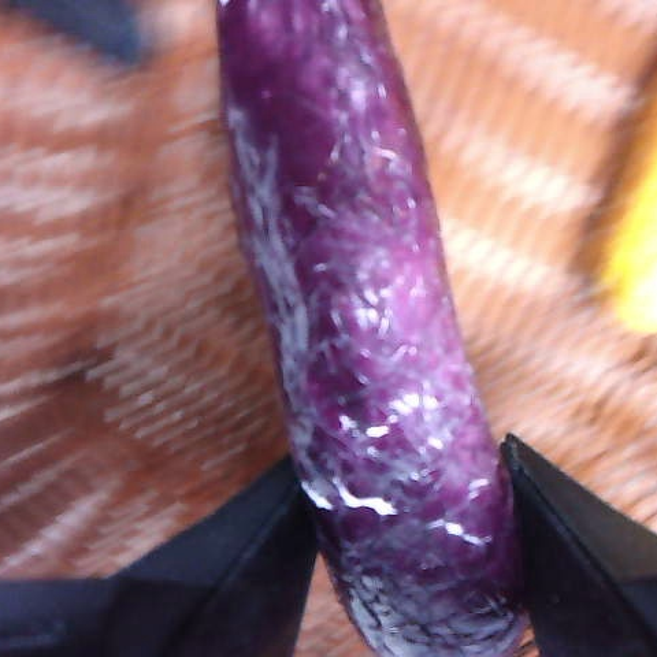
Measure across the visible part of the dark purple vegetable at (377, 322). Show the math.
True size ≈ 2.9 cm
Opposite edges: (276, 349), (451, 304)
Apparent size = √((451 − 276)² + (349 − 304)²) = 181 px
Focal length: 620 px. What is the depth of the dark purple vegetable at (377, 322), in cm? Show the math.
Depth = focal length × true size ÷ apparent size = 620 × 2.9 ÷ 181 = 9.9 cm
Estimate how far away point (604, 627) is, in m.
0.083
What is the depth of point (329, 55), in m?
0.087
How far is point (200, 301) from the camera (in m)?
0.166
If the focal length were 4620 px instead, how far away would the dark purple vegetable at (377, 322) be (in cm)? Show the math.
Depth = focal length × true size ÷ apparent size = 4620 × 2.9 ÷ 181 = 74.0 cm
